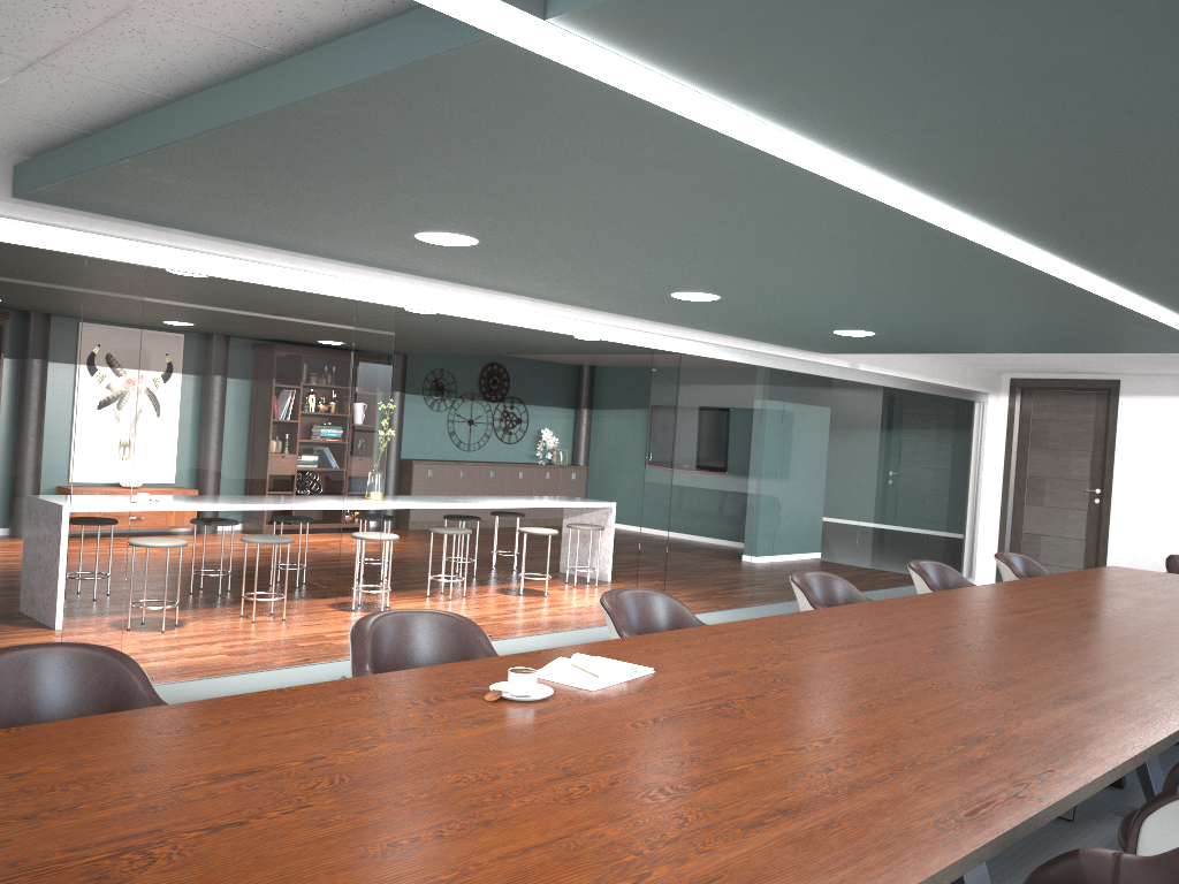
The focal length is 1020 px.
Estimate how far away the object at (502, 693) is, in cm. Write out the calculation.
Endpoints: (475, 688), (529, 693)
True size ≈ 12.1 cm
Apparent size = √((529 - 475)² + (693 - 688)²) = 54 px
Depth = focal length · true size / apparent size = 1020 · 12.1 / 54 = 228.6 cm
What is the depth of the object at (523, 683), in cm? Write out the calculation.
Endpoints: (488, 688), (553, 690)
True size ≈ 14.7 cm
Apparent size = √((553 - 488)² + (690 - 688)²) = 65 px
Depth = focal length · true size / apparent size = 1020 · 14.7 / 65 = 230.7 cm
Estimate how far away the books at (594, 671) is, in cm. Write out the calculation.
Endpoints: (535, 675), (653, 671)
True size ≈ 29.8 cm
Apparent size = √((653 - 535)² + (675 - 671)²) = 118 px
Depth = focal length · true size / apparent size = 1020 · 29.8 / 118 = 257.6 cm
